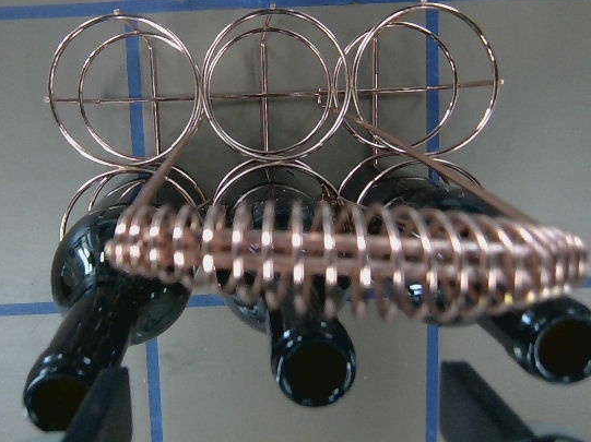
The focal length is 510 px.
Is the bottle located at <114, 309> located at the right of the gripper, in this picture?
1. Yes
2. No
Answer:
2
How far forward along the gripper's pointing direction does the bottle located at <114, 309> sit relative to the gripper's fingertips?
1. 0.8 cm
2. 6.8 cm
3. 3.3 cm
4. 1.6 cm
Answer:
3
